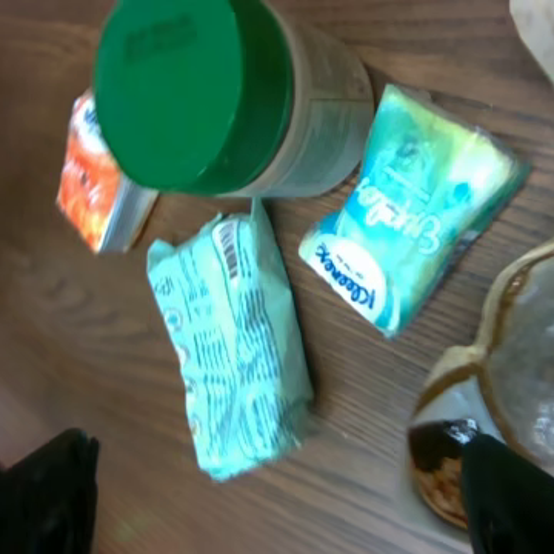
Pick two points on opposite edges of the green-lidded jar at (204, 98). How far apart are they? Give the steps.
Actual span ≈ 9.7 cm
Endpoints: (96, 98), (371, 98)
Apparent span = 371 − 96 = 275 px
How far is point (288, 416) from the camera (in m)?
0.208
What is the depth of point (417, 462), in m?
0.161
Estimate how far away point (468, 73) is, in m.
0.178
